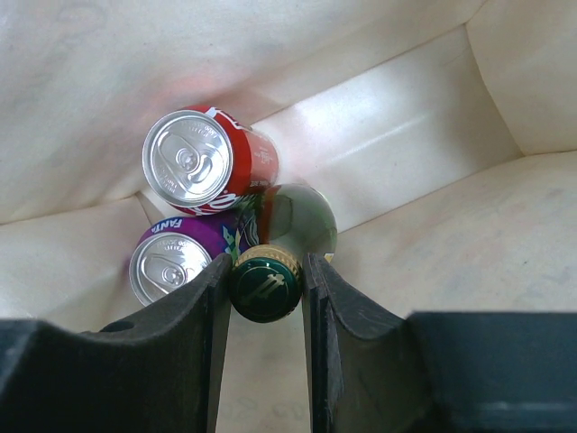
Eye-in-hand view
From this vantage point, how far off is the spot at pixel (203, 179)? Reply in plain English.
The camera is 20.2 cm from the spot at pixel (203, 179).

What distance is the spot at pixel (300, 120) from the camera at? Reply in plain English.
29.9 cm or so.

the depth at the spot at pixel (409, 143)? Reply in plain English.
I'd say 29.4 cm.

Depth to the spot at pixel (341, 198), please. Reply in plain English.
Around 30.6 cm.

What's the z-distance of the spot at pixel (325, 180) from the camera? Reply in plain English.
Close to 30.5 cm.

Would you say the spot at pixel (346, 225) lies more than 20 cm from where the camera is? Answer yes or no.
Yes

How far is the spot at pixel (369, 121) from where the picture was taken? Reply in plain English.
29.4 cm or so.

